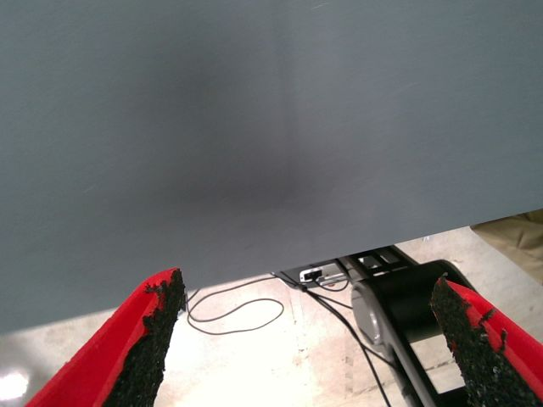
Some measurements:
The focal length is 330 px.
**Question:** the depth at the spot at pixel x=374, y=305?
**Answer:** ~543 millimetres

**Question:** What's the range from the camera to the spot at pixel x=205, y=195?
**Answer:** ~202 millimetres

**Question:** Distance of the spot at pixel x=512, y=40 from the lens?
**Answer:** ~191 millimetres

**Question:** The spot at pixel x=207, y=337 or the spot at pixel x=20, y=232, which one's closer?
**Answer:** the spot at pixel x=20, y=232

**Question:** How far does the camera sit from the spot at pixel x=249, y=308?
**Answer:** ~1550 millimetres

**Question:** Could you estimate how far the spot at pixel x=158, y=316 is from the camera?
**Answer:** ~78 millimetres

